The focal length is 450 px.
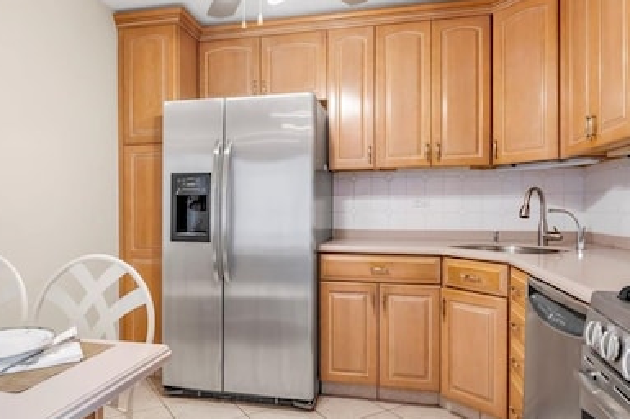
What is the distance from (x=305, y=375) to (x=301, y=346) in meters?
0.16

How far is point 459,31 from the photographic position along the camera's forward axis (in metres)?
2.80

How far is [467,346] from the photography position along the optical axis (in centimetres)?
240

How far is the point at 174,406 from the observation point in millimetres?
2504

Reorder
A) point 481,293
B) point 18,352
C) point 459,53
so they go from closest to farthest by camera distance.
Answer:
point 18,352, point 481,293, point 459,53

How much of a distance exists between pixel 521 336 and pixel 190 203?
1849 mm

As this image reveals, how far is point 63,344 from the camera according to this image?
104 centimetres

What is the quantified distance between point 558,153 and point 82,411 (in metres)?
2.52

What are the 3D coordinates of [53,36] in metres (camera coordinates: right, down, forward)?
(-1.40, -0.93, 2.32)

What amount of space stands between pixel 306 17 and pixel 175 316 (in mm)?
2064

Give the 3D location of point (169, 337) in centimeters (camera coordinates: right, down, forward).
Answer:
(-86, 76, 262)

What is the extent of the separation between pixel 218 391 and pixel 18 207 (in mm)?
1458

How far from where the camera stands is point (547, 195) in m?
2.93

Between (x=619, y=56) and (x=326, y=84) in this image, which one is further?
(x=326, y=84)

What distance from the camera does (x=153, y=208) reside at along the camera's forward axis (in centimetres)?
287

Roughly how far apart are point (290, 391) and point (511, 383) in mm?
1126

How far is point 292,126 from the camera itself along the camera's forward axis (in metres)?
2.51

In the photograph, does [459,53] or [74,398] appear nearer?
[74,398]

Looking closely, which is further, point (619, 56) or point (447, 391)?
point (447, 391)

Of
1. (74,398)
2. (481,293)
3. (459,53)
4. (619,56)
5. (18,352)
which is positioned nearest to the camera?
(74,398)

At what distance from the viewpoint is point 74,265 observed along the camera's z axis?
150 centimetres

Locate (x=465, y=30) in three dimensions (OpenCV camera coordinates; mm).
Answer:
(910, -1095, 2792)

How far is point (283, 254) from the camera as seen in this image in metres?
2.51
